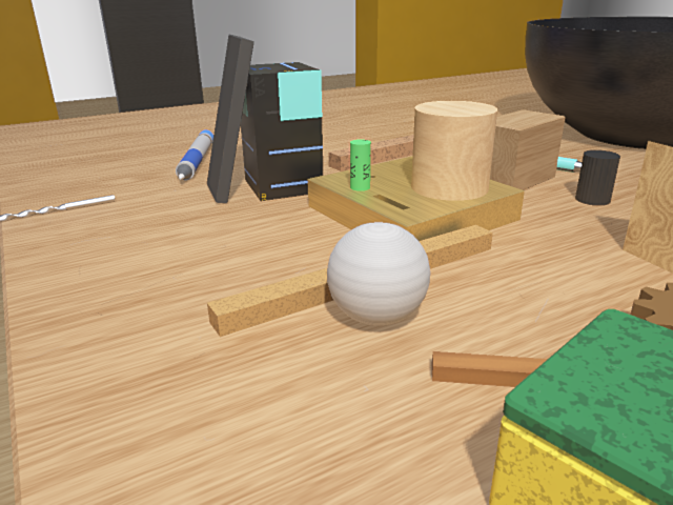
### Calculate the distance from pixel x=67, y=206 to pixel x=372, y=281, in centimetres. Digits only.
24

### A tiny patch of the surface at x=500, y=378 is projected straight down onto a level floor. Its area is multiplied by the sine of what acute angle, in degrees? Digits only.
0

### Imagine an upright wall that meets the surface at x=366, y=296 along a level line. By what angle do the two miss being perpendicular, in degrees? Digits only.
87

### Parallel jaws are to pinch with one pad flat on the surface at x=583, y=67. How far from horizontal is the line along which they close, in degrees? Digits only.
11

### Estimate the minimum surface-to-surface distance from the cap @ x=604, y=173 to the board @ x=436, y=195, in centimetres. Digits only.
6

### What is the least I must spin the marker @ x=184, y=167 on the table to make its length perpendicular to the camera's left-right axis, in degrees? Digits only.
3

